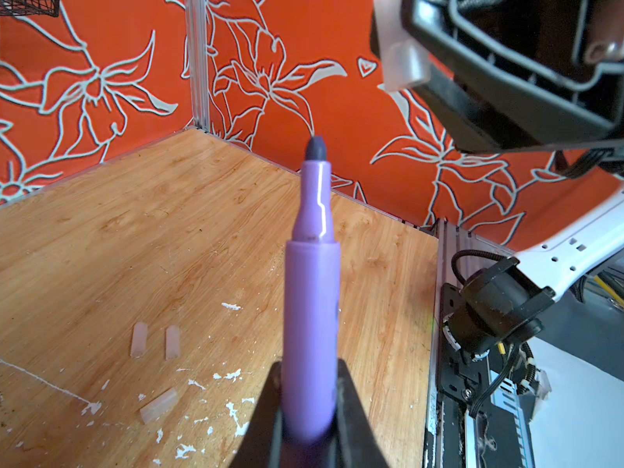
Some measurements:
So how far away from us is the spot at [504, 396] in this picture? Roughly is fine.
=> 39 centimetres
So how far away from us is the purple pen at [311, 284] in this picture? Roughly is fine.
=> 6 centimetres
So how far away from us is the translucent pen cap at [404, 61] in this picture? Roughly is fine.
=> 9 centimetres
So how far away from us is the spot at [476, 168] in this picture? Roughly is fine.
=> 59 centimetres
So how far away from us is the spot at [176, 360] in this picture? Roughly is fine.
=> 32 centimetres
